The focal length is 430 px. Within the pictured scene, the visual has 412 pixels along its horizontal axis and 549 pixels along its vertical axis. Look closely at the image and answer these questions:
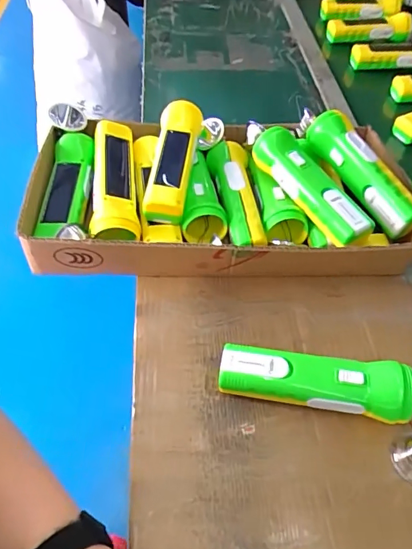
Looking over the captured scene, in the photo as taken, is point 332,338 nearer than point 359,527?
No

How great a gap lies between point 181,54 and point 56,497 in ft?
2.34

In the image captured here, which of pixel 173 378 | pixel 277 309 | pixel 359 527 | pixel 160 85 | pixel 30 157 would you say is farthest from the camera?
pixel 30 157

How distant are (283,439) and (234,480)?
0.05 meters

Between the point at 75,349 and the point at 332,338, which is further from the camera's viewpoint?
the point at 75,349

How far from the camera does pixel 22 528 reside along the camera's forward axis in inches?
11.90

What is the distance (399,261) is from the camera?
45.5cm

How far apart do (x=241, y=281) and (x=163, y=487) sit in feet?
0.72

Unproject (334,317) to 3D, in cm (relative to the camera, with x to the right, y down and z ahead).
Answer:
(13.5, 4.6, 44.7)

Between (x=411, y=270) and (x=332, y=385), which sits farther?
(x=411, y=270)

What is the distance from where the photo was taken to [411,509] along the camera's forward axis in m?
0.34

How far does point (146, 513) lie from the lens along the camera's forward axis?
33.0cm

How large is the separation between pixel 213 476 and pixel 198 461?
0.02 m

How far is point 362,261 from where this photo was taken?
0.45 meters

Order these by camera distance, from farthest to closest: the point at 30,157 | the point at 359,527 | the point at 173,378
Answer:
the point at 30,157 → the point at 173,378 → the point at 359,527

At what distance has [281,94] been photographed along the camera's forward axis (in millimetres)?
731

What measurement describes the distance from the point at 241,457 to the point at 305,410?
0.234ft

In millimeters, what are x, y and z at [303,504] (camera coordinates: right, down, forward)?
(78, 183, 337)

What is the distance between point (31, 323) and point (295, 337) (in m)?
1.47

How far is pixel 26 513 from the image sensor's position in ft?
1.01

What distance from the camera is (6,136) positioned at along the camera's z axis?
167.7cm

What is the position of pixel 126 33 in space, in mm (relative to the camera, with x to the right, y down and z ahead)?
(-249, -763, 1386)

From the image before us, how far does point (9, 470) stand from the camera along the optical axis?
321 mm
